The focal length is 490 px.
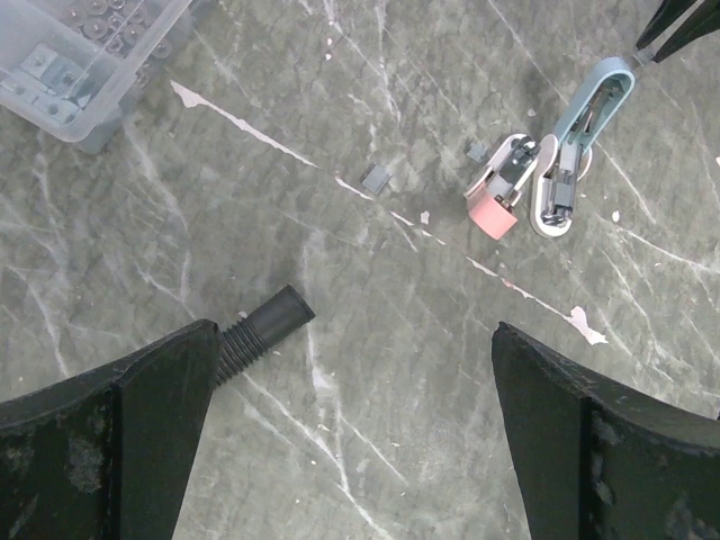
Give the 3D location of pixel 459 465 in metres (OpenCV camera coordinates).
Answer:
(0.062, 0.122, 0.300)

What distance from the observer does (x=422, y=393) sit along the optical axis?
0.987 feet

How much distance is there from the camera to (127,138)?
0.947ft

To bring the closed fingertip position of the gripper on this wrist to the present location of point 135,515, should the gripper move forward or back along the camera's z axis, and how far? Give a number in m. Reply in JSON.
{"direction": "back", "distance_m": 0.051}

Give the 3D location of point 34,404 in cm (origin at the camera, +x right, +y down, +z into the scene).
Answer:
(-5.7, 2.4, 8.5)

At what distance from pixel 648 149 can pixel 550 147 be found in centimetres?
9.8

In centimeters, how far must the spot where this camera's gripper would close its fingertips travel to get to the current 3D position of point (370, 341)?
15.2

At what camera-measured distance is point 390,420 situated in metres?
0.296

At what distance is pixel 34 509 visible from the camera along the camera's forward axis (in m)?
0.070

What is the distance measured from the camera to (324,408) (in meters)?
0.289

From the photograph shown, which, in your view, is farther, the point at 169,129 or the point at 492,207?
the point at 169,129

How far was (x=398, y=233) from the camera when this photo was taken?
311 millimetres

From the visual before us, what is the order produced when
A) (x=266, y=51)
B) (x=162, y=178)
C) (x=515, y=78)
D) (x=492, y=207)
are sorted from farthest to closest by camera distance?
1. (x=515, y=78)
2. (x=266, y=51)
3. (x=162, y=178)
4. (x=492, y=207)

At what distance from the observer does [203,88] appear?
30.0cm

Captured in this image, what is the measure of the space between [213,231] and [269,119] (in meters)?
0.078

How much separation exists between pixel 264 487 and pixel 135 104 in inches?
9.37

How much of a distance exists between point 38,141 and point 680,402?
444 mm

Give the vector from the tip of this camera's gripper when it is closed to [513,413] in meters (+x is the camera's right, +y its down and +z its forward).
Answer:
(0.042, 0.019, -0.025)

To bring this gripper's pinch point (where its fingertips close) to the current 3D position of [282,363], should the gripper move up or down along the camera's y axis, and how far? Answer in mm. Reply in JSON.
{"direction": "down", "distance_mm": 37}

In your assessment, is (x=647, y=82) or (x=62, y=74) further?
(x=647, y=82)

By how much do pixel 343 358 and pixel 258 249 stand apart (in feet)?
0.274

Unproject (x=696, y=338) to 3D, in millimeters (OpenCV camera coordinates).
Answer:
(243, 49, 340)

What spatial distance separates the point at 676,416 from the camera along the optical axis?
3.04 inches

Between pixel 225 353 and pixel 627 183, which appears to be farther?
pixel 627 183

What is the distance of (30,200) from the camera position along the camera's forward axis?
275mm

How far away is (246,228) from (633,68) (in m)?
0.309

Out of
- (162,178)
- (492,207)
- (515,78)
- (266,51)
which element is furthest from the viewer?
(515,78)
